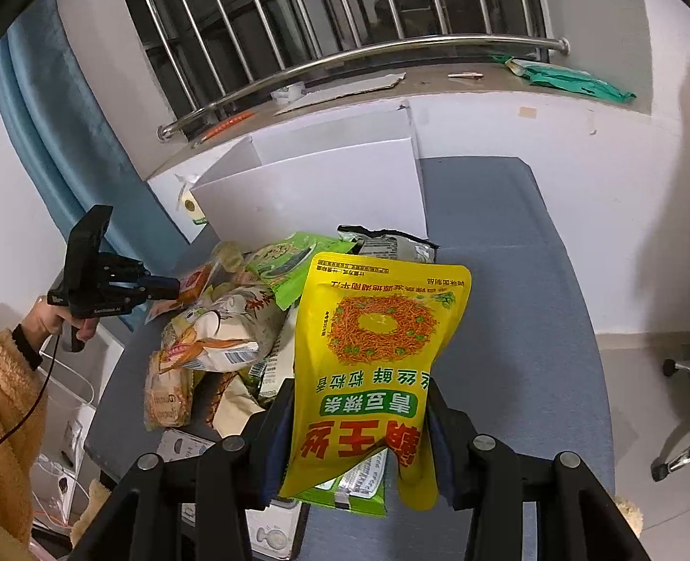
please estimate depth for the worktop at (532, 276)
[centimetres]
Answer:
24.3 centimetres
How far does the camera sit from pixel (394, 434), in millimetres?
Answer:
85 millimetres
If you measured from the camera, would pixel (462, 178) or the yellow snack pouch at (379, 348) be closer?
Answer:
the yellow snack pouch at (379, 348)
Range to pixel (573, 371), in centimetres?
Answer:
17.0 centimetres
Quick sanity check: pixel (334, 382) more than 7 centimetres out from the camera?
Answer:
yep
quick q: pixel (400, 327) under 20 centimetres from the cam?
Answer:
yep
